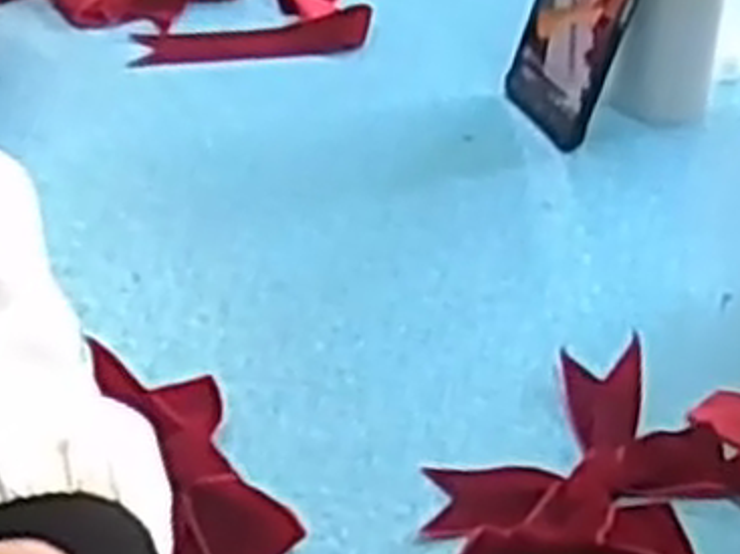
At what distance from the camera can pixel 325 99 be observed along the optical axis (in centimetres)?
92.5

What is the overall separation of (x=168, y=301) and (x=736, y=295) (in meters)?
0.293

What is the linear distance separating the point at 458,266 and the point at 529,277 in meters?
0.037

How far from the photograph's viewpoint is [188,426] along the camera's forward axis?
0.667m

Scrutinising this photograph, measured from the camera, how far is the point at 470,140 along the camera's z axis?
88.7cm

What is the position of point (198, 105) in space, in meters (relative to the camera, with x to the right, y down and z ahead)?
(-0.103, -0.105, 0.913)

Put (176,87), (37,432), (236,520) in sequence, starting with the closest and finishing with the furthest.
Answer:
(37,432) → (236,520) → (176,87)

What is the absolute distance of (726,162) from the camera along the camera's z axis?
0.869m

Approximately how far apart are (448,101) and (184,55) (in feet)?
0.585

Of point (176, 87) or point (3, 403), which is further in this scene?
point (176, 87)

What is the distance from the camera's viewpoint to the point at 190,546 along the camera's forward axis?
624 millimetres

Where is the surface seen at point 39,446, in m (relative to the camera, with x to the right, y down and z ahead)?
(-0.071, 0.036, 0.332)

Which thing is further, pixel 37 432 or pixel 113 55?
pixel 113 55

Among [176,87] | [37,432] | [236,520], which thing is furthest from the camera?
[176,87]

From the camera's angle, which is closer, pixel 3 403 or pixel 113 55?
pixel 3 403

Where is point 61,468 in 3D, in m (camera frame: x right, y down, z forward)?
(-0.066, 0.041, 0.332)

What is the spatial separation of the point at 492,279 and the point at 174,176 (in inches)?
7.82

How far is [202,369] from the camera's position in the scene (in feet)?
2.359

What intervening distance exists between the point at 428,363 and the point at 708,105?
0.986ft

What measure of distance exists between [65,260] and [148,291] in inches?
2.01

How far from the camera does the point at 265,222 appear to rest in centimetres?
81.2

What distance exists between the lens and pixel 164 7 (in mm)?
998

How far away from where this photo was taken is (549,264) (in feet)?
2.607
